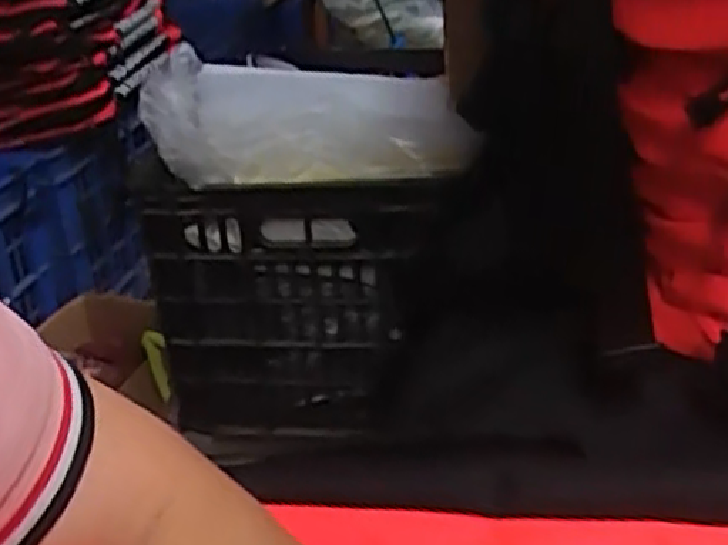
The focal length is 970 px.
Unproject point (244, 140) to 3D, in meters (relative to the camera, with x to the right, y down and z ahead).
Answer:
(-0.106, -0.117, 0.856)

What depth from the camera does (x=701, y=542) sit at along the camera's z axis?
296mm

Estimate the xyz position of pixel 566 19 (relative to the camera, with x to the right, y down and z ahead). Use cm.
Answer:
(9.9, -12.4, 47.9)

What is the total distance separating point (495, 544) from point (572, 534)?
0.024 metres

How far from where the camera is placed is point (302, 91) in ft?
2.946

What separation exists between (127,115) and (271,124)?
0.889 m

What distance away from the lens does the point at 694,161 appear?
0.429 metres

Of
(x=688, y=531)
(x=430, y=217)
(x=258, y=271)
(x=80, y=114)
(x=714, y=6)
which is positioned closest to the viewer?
(x=688, y=531)

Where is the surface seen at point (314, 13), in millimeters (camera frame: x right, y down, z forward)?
(-107, -558, 2085)

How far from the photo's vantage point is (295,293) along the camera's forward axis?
2.985 ft

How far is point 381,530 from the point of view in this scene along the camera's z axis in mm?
325

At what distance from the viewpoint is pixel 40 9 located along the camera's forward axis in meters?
1.518

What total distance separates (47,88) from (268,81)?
0.792 metres

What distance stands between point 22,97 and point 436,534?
1482mm

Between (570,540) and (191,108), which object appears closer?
(570,540)

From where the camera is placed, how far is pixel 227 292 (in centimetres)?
90.5

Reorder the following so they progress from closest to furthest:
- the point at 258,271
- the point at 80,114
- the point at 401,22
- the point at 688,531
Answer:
1. the point at 688,531
2. the point at 258,271
3. the point at 401,22
4. the point at 80,114

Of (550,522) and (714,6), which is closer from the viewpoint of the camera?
(550,522)

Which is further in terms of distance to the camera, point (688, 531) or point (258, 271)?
point (258, 271)

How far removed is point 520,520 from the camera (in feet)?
1.042

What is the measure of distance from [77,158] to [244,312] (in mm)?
1064

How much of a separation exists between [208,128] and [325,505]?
0.596 metres

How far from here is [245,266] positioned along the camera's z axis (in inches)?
34.94
